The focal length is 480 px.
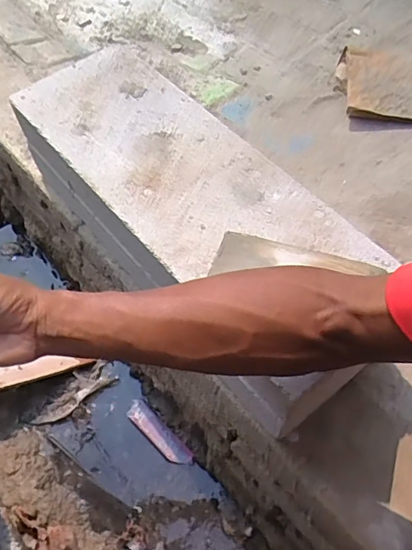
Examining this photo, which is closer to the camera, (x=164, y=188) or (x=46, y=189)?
(x=164, y=188)

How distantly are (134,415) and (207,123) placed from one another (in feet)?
1.853

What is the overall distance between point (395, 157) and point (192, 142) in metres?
0.378

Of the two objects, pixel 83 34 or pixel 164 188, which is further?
pixel 83 34

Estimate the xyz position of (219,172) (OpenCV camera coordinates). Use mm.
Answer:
(17, -125, 601)

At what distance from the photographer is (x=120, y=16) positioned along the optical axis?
3.634ft

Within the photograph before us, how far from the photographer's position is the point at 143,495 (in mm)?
855

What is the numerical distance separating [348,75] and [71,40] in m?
0.596

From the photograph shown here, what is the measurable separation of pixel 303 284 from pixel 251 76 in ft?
2.298

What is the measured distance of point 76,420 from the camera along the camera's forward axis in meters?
0.928

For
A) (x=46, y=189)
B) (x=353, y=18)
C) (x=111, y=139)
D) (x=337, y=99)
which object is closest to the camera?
(x=111, y=139)

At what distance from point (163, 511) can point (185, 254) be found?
0.537 meters

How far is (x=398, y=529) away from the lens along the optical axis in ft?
1.669

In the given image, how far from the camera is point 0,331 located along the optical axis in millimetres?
376

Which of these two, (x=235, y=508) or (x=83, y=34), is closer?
(x=235, y=508)

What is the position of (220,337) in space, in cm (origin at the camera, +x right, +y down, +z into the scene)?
(1.1, 4.8, 37.1)

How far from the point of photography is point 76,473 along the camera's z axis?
2.882 feet

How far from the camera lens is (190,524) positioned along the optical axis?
82.5cm

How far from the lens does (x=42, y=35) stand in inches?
41.58

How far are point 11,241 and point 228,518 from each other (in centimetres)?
81.4

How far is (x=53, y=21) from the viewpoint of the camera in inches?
43.95

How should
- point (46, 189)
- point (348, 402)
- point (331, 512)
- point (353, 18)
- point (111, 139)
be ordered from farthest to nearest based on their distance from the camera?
point (353, 18) → point (46, 189) → point (111, 139) → point (348, 402) → point (331, 512)

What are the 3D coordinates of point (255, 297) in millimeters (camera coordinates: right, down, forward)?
(38, 17, 369)
